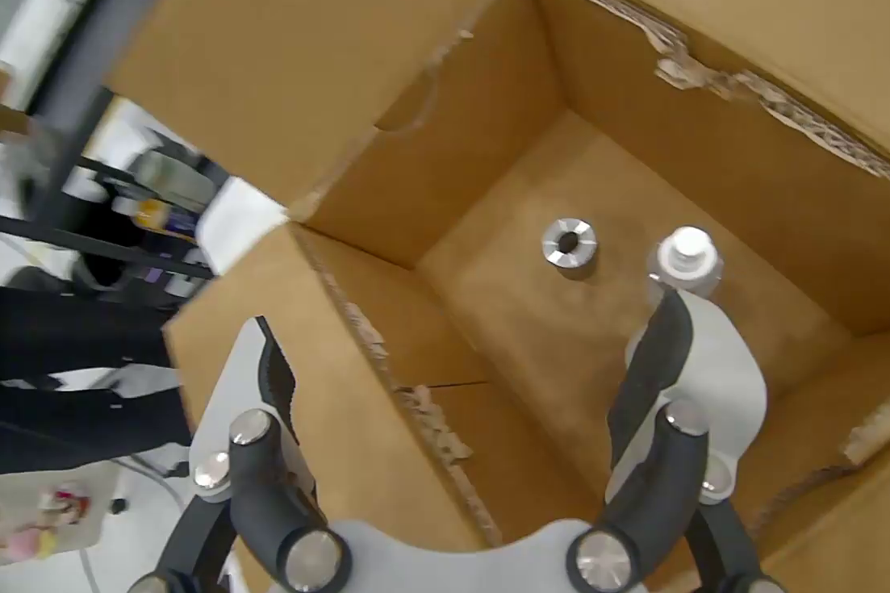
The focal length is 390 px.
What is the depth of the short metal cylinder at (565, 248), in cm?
29.1
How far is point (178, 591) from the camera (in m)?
0.063
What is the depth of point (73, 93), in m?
0.513
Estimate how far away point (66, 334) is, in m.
0.749
